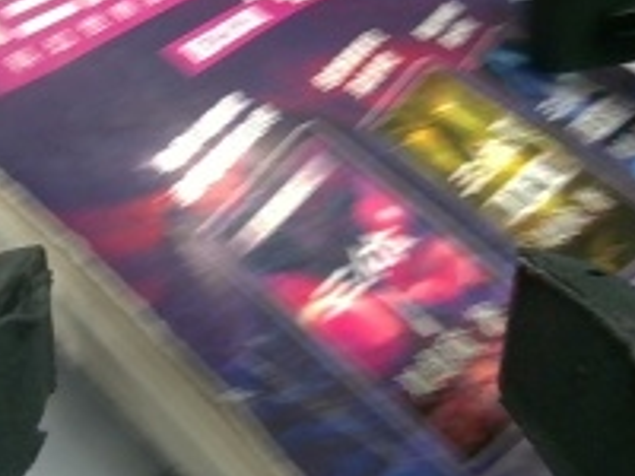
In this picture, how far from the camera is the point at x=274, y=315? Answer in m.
0.107 m.

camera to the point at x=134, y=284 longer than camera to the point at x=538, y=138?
No.

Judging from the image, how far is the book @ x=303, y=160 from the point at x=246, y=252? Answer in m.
0.028 m.

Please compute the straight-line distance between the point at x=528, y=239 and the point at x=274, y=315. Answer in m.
0.056 m.

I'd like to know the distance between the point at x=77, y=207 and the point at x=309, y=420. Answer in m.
0.050 m.

